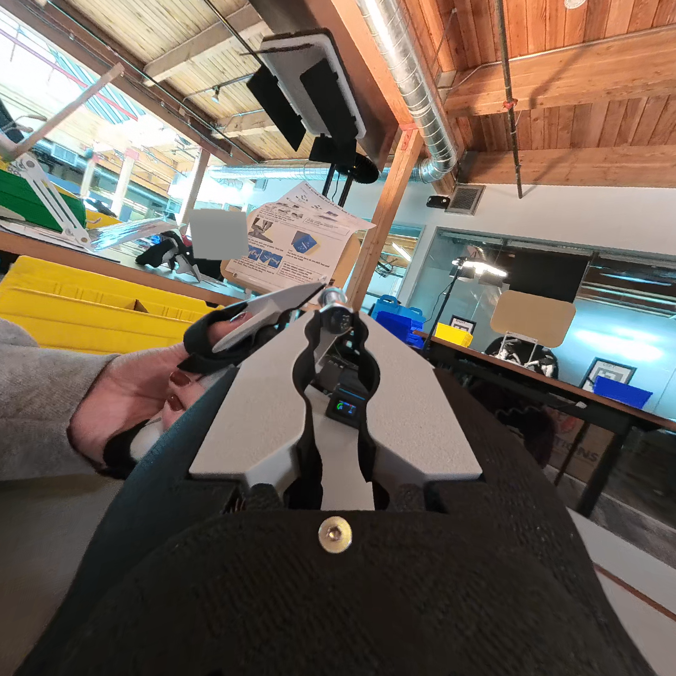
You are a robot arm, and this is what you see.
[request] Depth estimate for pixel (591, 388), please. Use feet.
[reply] 6.8 feet.
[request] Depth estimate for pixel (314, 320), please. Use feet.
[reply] 0.4 feet.
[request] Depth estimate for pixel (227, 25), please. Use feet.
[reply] 8.6 feet.
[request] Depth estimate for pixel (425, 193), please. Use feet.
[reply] 14.0 feet.
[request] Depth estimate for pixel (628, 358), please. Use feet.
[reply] 9.4 feet.
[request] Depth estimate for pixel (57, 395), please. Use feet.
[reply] 0.6 feet.
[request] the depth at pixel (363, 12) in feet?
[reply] 5.9 feet.
